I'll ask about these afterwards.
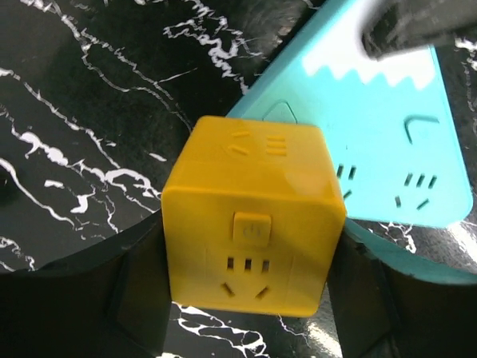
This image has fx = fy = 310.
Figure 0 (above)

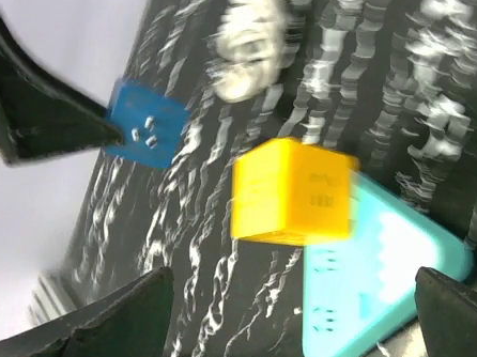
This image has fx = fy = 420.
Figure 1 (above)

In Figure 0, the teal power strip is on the right.
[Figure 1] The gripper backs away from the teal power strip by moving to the left.
